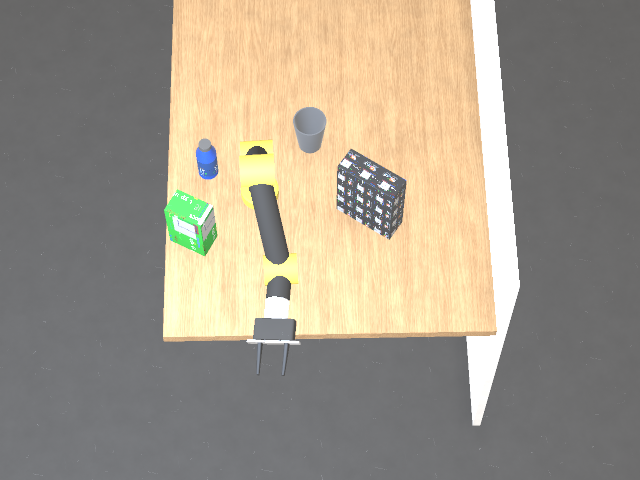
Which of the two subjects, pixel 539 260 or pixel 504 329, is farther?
pixel 539 260

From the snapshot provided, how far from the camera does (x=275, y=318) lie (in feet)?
10.566

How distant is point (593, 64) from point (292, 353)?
4.284ft

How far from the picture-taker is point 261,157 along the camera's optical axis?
316.3 centimetres

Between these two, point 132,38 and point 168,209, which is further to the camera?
point 132,38

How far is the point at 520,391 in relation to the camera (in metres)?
3.953

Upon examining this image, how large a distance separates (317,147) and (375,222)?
0.259m

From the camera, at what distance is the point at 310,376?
3973 millimetres

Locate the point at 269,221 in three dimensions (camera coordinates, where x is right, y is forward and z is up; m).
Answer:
(-0.110, 3.200, 0.040)

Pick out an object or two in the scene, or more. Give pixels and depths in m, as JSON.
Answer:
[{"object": "box", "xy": [191, 222], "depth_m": 3.321}, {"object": "cup", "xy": [309, 128], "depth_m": 3.584}]

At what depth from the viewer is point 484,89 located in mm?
3525

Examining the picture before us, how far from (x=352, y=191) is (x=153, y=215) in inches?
38.71

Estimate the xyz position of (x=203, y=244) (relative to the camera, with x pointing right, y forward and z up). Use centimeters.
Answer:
(-27.0, 339.9, -1.0)

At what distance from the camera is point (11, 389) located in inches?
155.76

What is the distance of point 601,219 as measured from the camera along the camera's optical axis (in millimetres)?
4191

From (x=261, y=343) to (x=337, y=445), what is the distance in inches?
29.91

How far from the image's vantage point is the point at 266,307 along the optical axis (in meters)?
3.227

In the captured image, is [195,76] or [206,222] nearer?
[206,222]
